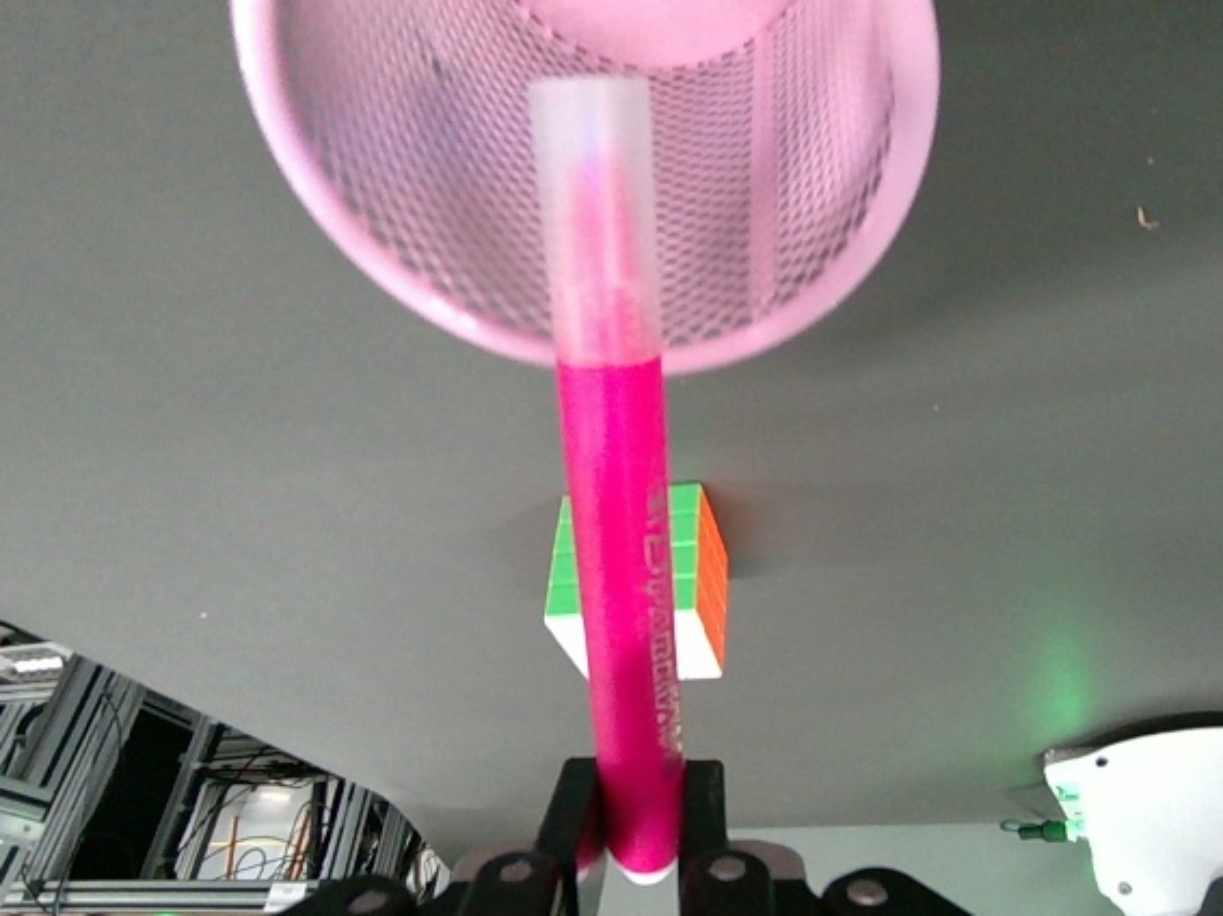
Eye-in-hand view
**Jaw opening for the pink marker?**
0.6 inches.

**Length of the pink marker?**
5.1 inches.

